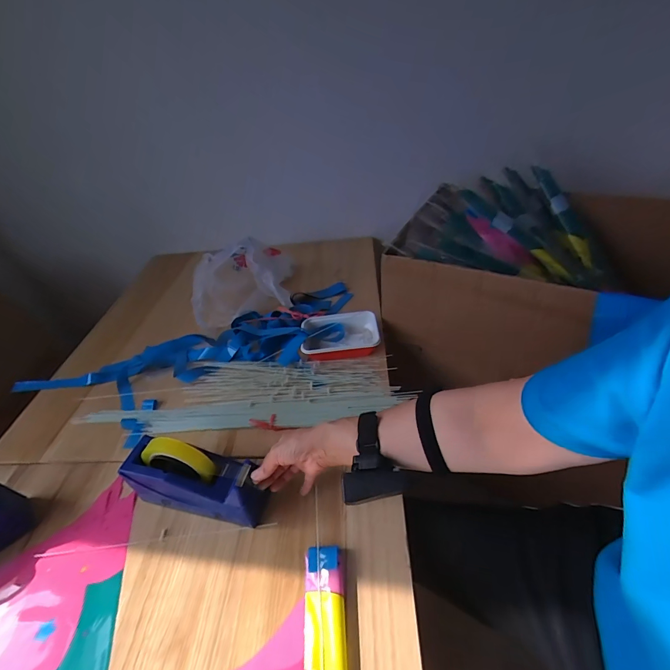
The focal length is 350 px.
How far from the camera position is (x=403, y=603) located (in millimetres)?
435

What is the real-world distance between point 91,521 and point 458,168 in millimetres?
938

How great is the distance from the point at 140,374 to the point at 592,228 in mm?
1077

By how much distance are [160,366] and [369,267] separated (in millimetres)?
588

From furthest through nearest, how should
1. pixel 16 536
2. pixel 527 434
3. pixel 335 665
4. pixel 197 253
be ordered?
pixel 197 253 > pixel 16 536 > pixel 335 665 > pixel 527 434

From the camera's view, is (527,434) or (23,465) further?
(23,465)

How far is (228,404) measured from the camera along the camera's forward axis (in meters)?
0.688

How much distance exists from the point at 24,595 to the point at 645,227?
1293 mm

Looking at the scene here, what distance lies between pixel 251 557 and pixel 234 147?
79.2cm

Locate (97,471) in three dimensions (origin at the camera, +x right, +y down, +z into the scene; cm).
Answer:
(-42.3, 24.4, 62.0)

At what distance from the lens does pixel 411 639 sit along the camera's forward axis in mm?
409

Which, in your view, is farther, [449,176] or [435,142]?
[449,176]

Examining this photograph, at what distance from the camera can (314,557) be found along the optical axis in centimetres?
47.4

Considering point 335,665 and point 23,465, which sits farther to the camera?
point 23,465

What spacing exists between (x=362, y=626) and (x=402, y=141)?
2.282ft

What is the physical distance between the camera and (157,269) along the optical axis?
126.5 cm

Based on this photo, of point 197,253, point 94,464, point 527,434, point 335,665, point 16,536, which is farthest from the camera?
point 197,253

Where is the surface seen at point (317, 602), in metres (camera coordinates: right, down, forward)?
(-0.022, 0.334, 0.434)

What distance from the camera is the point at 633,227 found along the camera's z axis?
76.8 centimetres

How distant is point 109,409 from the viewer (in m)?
0.716

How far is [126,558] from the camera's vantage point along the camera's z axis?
506 mm

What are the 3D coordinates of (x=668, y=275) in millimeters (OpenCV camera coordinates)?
(712, -127, 741)

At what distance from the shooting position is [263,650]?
41.2 centimetres
